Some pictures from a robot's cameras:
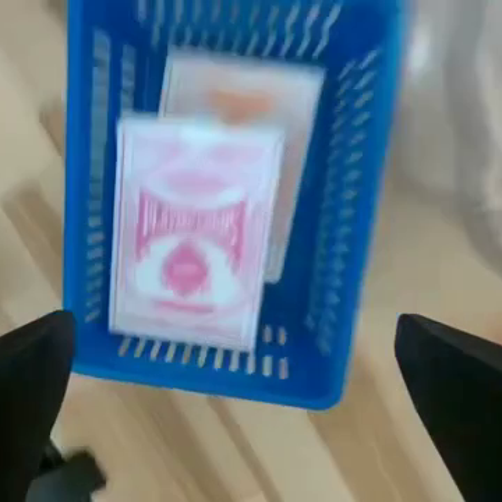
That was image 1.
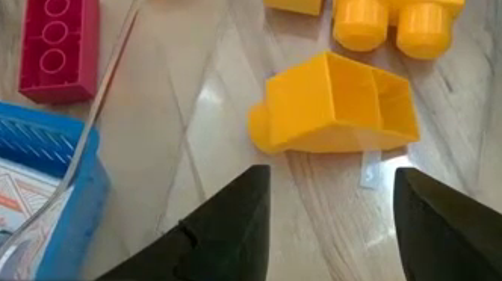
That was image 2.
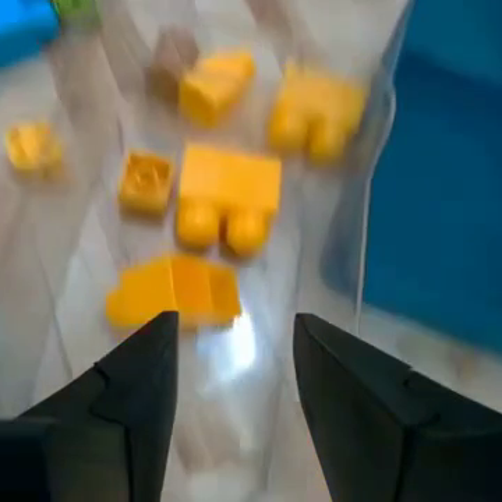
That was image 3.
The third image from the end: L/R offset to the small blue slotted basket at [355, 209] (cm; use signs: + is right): 5
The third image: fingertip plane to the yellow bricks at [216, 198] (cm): 18
